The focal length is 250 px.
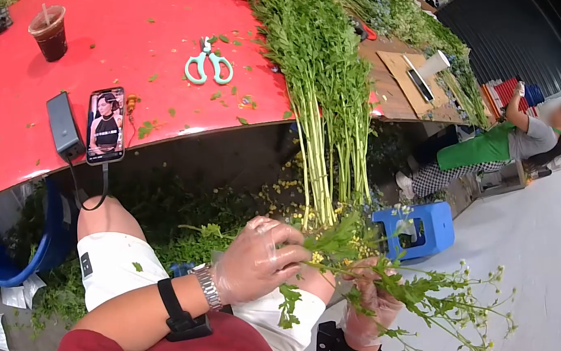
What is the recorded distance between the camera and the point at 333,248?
0.318 meters

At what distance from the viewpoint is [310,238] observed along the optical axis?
338 mm

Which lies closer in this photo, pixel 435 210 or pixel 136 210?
pixel 136 210

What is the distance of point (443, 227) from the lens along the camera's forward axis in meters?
1.301

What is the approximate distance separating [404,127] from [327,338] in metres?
2.202

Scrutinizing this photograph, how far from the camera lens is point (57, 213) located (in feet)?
1.884

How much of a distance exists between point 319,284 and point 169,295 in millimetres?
527

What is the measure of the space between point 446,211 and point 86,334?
5.733 ft

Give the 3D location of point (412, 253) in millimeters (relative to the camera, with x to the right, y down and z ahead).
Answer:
(840, 457, 1370)

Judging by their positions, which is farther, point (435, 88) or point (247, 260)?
point (435, 88)

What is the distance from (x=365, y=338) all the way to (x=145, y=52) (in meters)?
0.683

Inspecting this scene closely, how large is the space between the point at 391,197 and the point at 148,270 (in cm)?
175.6

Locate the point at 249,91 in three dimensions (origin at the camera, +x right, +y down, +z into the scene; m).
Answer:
(-0.068, -0.192, 0.546)

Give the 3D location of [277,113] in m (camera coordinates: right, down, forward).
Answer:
(-0.006, -0.140, 0.554)

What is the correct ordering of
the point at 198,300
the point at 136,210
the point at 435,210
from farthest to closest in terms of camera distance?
the point at 435,210 → the point at 136,210 → the point at 198,300

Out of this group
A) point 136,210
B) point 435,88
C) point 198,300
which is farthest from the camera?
point 435,88

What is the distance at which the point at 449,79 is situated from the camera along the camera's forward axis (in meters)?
1.267

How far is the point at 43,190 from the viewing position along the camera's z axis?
0.529m

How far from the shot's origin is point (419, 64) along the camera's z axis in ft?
3.533

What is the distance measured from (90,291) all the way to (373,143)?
77.35 inches

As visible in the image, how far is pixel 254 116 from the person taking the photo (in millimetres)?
524

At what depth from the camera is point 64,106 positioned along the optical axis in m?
0.308
